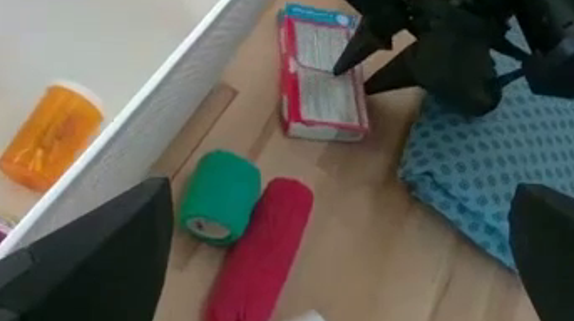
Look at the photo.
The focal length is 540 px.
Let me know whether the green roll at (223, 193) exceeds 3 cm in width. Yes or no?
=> Yes
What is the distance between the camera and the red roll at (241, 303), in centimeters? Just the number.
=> 34.6
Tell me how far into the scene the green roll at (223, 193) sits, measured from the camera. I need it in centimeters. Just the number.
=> 36.7
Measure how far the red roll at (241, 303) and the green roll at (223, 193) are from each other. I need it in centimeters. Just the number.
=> 7.2
